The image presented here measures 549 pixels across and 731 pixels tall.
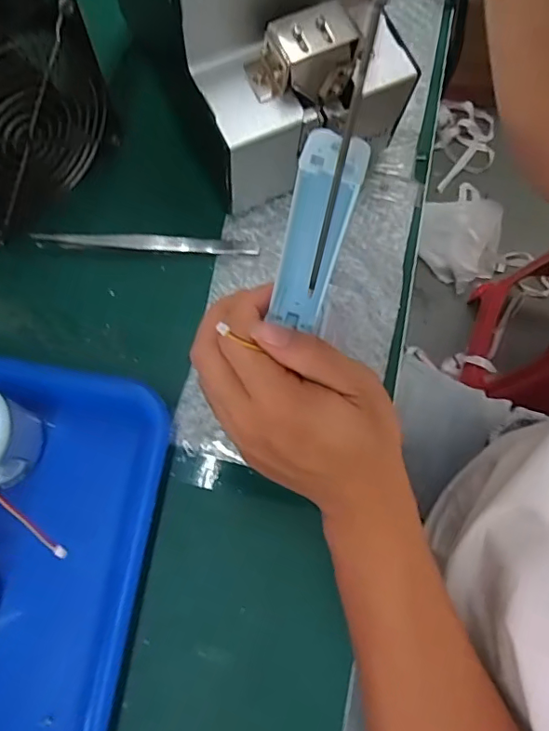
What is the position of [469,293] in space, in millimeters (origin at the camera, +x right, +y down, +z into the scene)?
(414, -153, 1131)

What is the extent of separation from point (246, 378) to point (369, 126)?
197 millimetres

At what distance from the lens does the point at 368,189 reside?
37.2cm

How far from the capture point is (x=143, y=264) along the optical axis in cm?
35.2

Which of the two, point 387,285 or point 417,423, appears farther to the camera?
point 417,423

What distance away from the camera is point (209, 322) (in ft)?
0.94

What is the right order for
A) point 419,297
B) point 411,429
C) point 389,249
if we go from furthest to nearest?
point 419,297
point 411,429
point 389,249

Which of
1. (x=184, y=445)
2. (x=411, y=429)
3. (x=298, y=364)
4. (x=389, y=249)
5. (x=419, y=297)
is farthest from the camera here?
(x=419, y=297)

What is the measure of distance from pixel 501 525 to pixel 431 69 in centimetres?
32.6

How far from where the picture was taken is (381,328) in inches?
13.62

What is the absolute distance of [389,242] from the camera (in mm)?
365

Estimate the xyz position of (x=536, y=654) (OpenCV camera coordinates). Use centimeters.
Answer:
(13.1, 14.4, 26.5)

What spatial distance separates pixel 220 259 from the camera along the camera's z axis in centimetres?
35.5

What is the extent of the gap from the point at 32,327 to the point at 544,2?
31.1cm

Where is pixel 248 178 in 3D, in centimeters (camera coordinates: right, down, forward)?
(-1.8, -13.1, 37.1)

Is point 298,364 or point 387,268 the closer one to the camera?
point 298,364

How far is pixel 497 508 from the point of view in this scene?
33.2 cm

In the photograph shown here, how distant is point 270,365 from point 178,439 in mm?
102

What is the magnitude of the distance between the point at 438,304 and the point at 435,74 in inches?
30.57

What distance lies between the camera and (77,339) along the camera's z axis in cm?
34.3

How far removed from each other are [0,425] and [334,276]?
0.22m

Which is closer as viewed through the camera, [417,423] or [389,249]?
[389,249]

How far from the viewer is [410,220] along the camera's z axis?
1.223ft
